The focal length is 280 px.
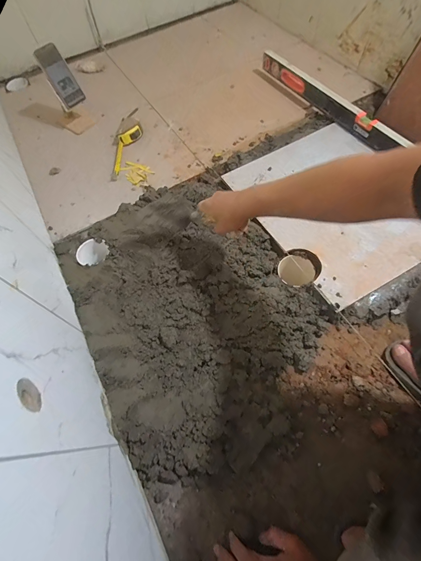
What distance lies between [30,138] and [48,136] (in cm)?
6.7

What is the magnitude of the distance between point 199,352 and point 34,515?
1.269 ft

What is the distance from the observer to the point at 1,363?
314mm

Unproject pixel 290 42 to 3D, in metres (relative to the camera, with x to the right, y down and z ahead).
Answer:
(0.351, -1.046, 1.243)

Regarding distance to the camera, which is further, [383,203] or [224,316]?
[224,316]

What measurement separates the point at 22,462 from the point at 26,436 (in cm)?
2.4

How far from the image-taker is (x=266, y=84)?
111.0 centimetres

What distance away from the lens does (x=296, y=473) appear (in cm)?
52.7

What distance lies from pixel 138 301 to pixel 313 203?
453 mm

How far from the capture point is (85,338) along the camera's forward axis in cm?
63.5

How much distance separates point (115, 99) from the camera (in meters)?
1.118

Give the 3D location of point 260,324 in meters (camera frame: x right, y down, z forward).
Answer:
(0.113, 0.098, 0.632)

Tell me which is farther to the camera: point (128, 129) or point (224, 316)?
point (128, 129)

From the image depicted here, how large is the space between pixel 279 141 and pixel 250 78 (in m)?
0.413

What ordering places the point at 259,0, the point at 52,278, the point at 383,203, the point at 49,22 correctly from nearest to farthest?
the point at 383,203
the point at 52,278
the point at 49,22
the point at 259,0

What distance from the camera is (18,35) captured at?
47.31 inches

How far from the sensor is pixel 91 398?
19.48 inches

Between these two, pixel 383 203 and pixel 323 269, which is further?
pixel 323 269

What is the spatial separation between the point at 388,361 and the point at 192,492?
468mm

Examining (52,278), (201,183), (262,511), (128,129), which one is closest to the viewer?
(262,511)

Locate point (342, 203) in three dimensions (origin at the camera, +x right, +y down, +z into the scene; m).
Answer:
(0.169, -0.100, 0.365)

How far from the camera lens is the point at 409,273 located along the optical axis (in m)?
0.646

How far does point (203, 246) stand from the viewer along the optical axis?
0.723 meters
